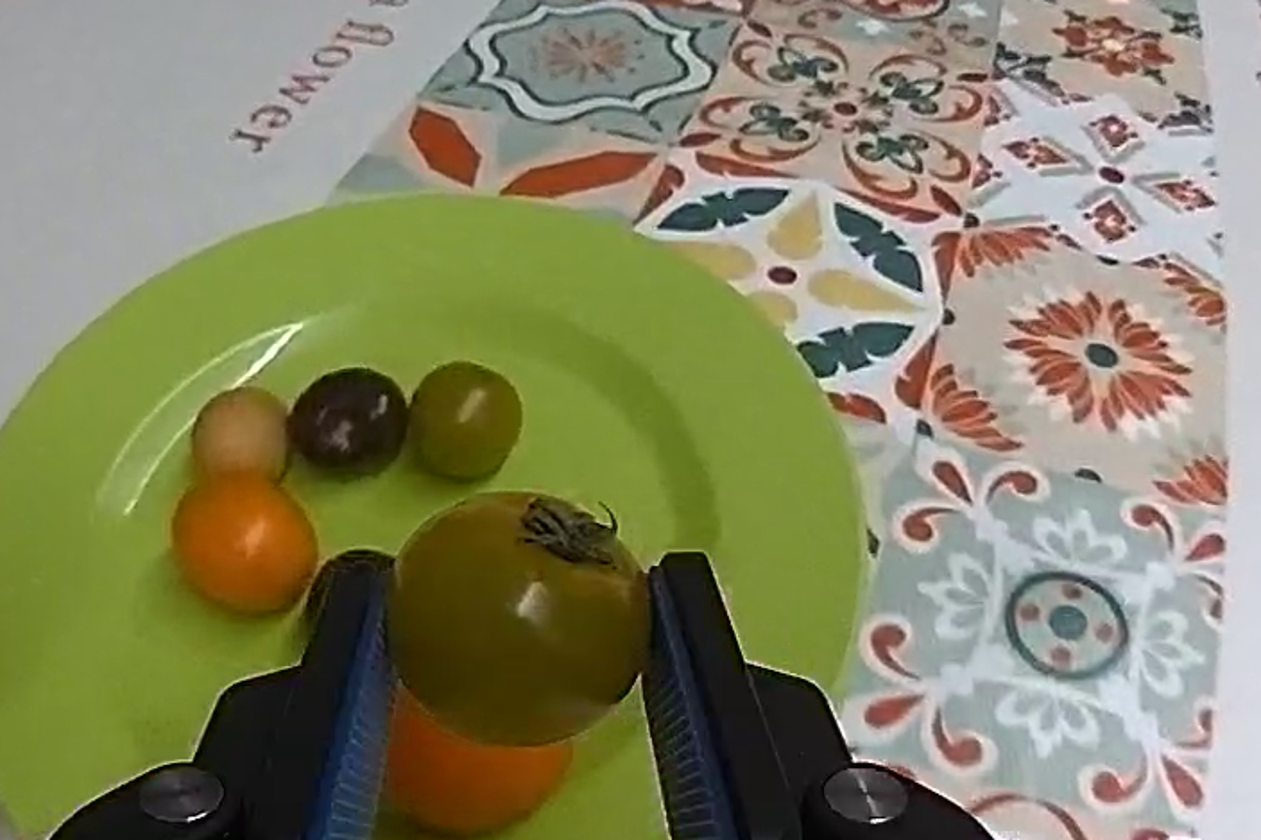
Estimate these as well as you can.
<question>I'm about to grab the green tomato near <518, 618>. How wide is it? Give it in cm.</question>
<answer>2.7 cm</answer>
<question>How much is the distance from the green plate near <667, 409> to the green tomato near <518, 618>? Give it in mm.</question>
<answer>174 mm</answer>
